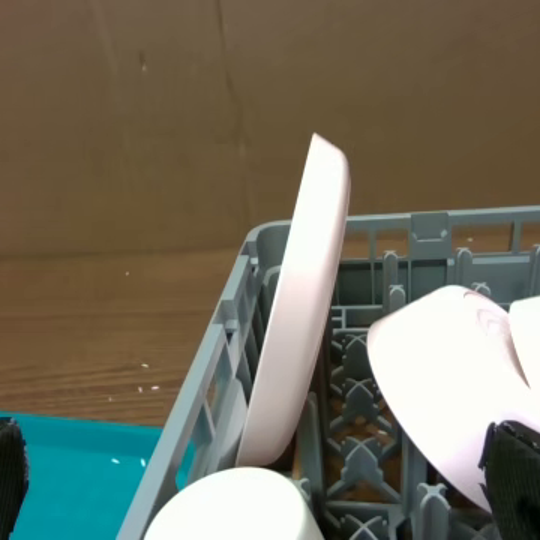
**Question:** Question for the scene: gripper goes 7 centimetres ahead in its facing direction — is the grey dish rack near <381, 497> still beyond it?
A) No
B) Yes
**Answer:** B)

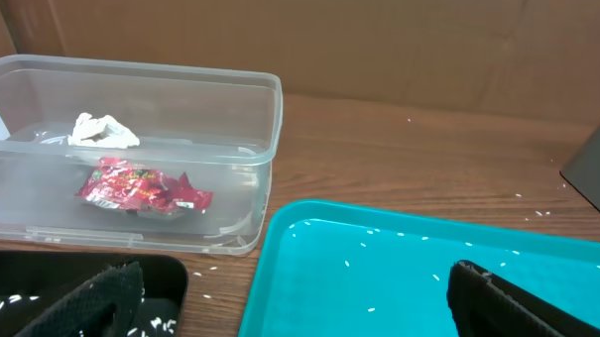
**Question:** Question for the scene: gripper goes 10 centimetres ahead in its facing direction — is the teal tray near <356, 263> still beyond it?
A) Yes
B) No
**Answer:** A)

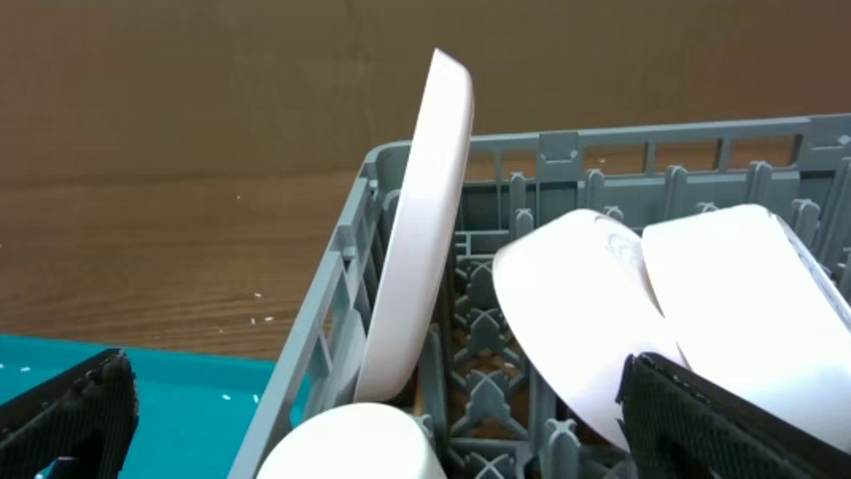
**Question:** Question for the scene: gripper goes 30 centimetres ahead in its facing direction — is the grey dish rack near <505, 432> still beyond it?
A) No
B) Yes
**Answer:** A)

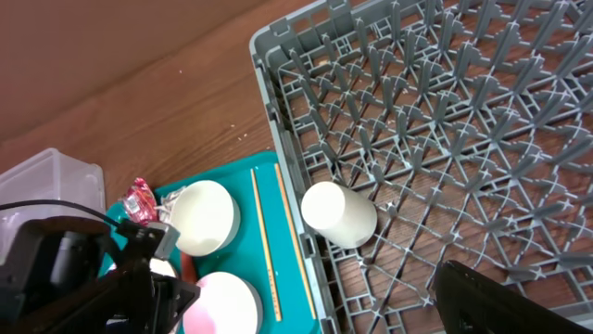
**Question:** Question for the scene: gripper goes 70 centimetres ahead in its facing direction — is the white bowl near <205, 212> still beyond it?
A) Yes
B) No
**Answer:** B)

